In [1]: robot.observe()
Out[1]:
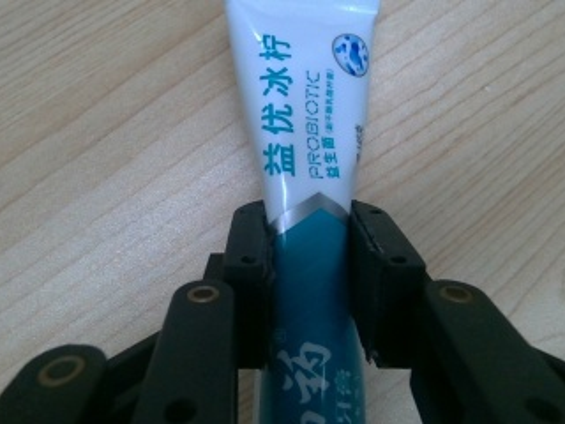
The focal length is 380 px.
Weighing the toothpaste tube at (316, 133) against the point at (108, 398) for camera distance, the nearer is the point at (108, 398).
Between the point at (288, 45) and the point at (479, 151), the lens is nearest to the point at (288, 45).
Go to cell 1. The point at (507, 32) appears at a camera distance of 5 inches.
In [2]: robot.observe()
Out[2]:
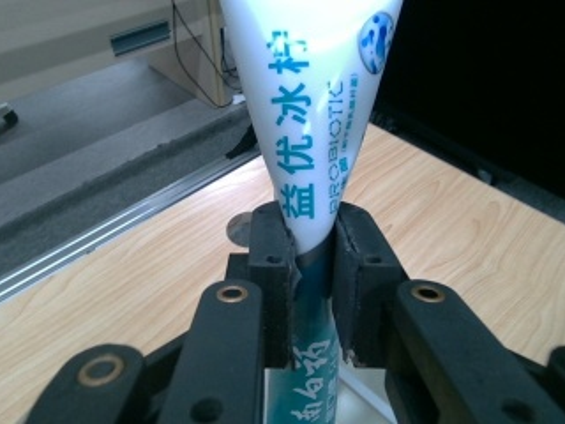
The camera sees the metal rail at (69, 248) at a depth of 44 inches.
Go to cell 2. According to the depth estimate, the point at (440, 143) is 55 inches from the camera.
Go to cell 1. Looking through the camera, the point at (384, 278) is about 3 inches away.
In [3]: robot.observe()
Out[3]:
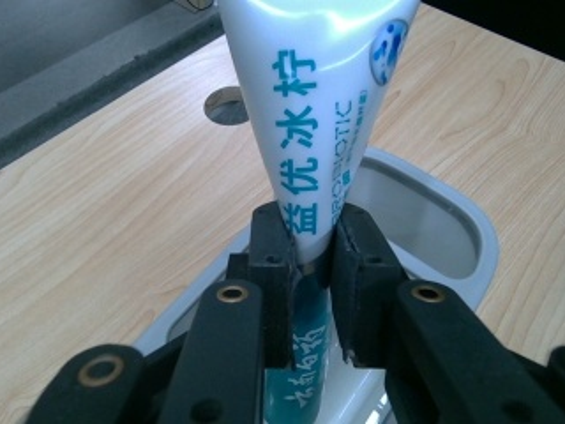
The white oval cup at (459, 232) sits 6 inches from the camera.
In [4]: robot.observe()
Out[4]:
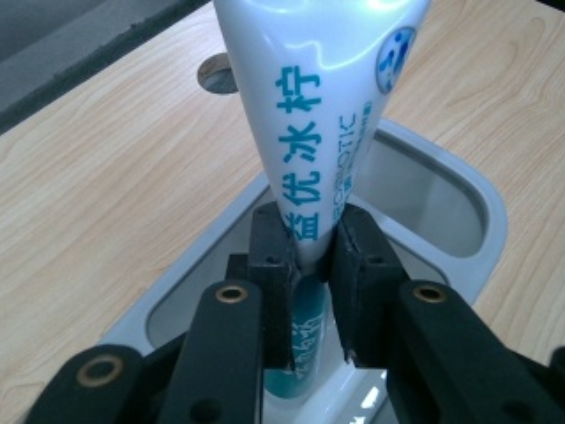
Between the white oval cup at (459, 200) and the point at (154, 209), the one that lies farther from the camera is the point at (154, 209).
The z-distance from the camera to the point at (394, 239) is 5 inches.
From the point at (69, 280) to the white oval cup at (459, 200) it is 9 inches.
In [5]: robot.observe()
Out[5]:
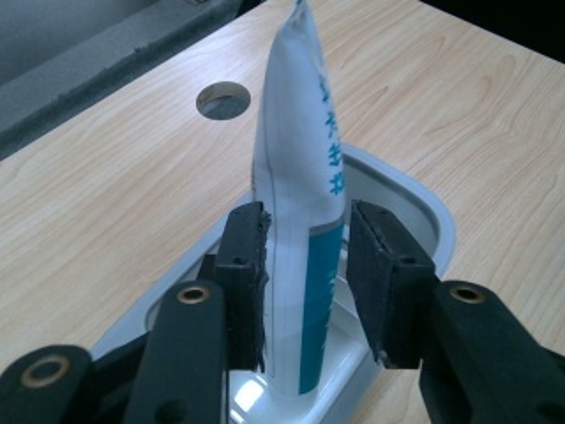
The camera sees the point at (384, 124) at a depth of 13 inches.
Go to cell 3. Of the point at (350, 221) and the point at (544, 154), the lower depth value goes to the point at (350, 221).
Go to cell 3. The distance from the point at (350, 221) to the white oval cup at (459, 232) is 3 inches.
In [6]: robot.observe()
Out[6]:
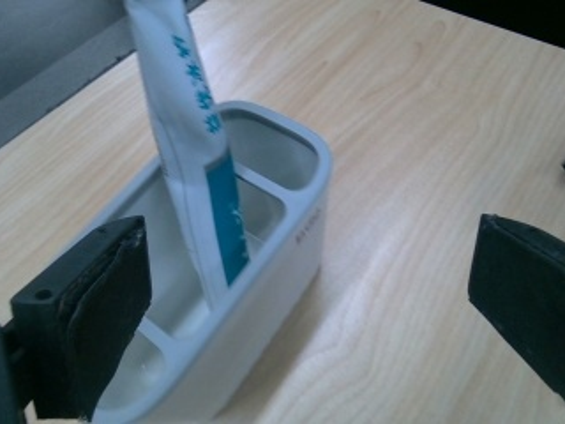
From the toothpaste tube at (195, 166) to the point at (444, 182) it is 8 inches.
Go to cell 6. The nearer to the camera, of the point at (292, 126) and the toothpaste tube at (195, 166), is the toothpaste tube at (195, 166).
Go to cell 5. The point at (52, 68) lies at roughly 50 inches from the camera.
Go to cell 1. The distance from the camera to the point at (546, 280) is 5 inches.
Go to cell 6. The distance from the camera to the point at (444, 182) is 12 inches.
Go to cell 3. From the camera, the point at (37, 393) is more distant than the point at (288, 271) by 5 inches.
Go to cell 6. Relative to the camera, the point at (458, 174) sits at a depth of 12 inches.
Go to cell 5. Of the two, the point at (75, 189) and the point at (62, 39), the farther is the point at (62, 39).
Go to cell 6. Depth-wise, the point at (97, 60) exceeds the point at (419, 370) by 44 inches.
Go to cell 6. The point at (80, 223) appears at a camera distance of 12 inches.
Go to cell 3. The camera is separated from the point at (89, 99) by 48 inches.
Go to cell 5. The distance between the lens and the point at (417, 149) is 12 inches.
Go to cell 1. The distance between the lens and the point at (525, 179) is 5 inches.
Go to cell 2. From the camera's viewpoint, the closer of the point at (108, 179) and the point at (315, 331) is the point at (315, 331).
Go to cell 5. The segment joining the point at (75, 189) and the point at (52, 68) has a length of 50 inches.
